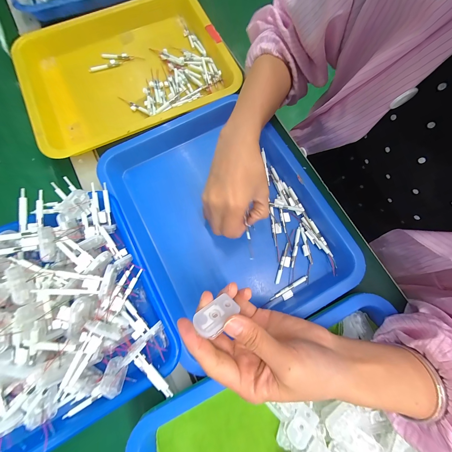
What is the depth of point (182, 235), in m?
0.273
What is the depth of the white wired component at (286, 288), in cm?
27.5
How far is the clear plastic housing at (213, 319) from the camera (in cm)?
15.8
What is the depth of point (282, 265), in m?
0.281
